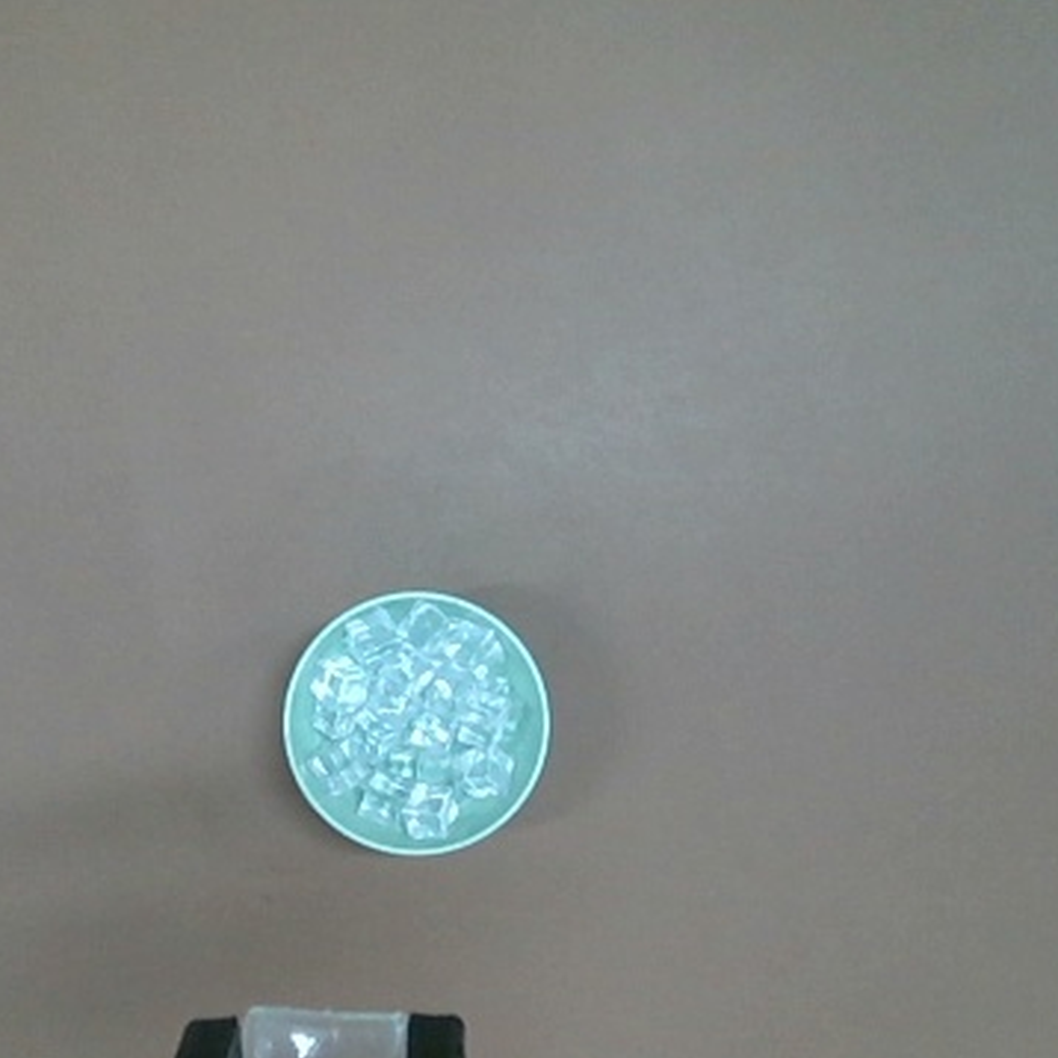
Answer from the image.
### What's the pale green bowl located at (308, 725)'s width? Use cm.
13.6 cm

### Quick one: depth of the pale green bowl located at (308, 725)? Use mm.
595 mm

